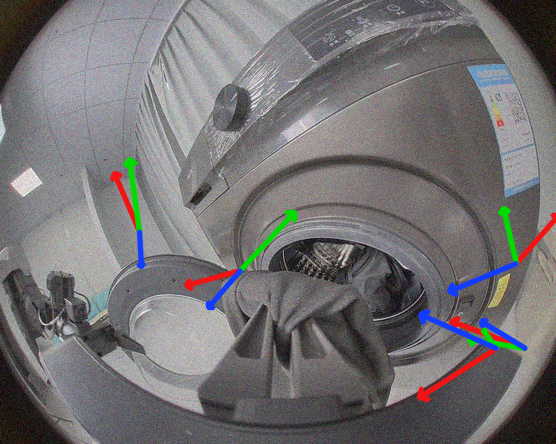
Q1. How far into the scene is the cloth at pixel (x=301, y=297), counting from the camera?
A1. about 76 millimetres

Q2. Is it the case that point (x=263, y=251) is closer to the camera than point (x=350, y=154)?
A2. no

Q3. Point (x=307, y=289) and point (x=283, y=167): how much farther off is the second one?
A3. about 82 millimetres

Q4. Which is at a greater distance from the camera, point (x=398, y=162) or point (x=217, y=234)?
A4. point (x=217, y=234)

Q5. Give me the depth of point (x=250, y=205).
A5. about 234 millimetres

